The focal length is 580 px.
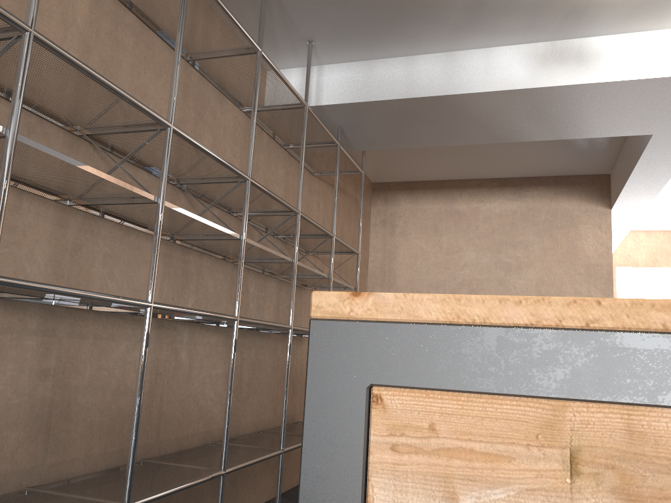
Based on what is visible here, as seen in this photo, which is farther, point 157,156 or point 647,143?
point 647,143

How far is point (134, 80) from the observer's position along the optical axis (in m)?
2.26

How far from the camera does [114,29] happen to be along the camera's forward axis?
84.5 inches

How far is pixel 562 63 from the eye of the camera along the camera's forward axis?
2.89 meters

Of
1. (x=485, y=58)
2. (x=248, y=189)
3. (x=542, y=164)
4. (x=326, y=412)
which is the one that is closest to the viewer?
(x=326, y=412)

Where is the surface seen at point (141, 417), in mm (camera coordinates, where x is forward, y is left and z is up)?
(2301, 767, -662)

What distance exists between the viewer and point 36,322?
1.80 m

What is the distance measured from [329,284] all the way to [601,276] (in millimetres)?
2807

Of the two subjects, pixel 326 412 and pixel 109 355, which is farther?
pixel 109 355

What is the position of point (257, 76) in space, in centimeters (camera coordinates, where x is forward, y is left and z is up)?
(245, 33, 73)

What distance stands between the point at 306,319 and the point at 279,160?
44.5 inches

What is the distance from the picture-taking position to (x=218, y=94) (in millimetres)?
2874

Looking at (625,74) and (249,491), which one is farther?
(249,491)

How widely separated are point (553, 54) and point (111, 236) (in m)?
2.27

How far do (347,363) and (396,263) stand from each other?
16.7 ft

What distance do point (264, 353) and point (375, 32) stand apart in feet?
6.13

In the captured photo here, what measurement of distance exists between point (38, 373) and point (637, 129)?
10.7ft

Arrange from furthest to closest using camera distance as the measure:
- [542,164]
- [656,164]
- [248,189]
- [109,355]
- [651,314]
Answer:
[542,164]
[656,164]
[248,189]
[109,355]
[651,314]

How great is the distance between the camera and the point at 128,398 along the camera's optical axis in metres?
2.22

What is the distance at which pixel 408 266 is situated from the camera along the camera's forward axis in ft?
18.0

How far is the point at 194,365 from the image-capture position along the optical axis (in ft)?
8.76

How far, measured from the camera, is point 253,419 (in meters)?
3.24

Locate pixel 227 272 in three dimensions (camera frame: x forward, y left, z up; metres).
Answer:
(2.97, 0.55, -0.11)
